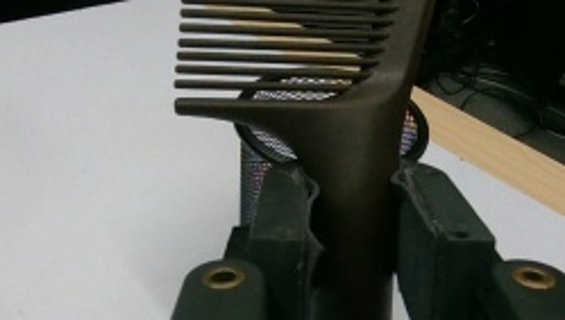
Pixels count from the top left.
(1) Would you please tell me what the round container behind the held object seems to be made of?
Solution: It seems to be made of metal mesh.
(2) Give me the depth of the spot at pixel (x=62, y=132). In inches, please.
Solution: Somewhere near 14.3 inches.
(3) Is the spot at pixel (x=443, y=121) or the dark brown comb @ (x=330, y=48) the nearer one?
Solution: The dark brown comb @ (x=330, y=48), I think.
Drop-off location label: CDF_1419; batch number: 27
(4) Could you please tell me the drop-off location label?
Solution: It is CDF_1419.
(5) From this vantage point, how far off is the spot at pixel (x=55, y=17) (inches)?
Solution: Around 20.4 inches.
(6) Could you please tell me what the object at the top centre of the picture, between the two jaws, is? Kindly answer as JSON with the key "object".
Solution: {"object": "comb"}
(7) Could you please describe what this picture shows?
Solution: A dark wide-toothed comb is held upright between two dark gripper jaws, with a mesh container on a white surface behind it.
